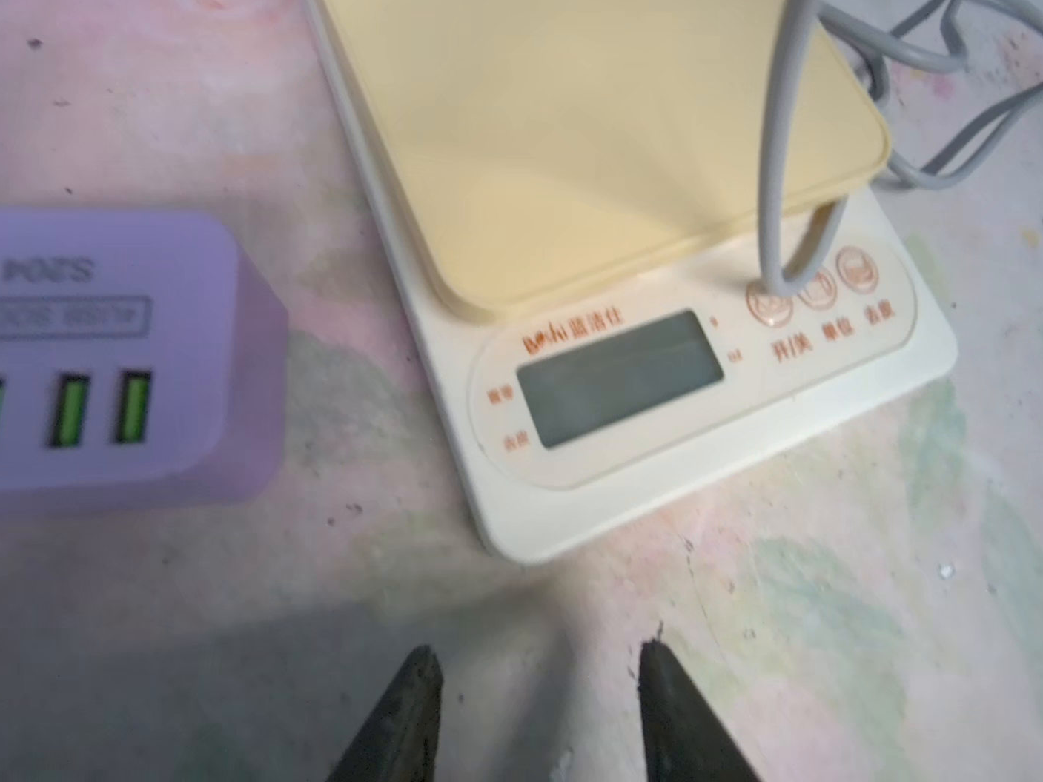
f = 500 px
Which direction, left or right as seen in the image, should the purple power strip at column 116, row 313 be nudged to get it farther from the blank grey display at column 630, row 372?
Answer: Left
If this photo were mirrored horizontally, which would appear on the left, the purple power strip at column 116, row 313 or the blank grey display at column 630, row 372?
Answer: The blank grey display
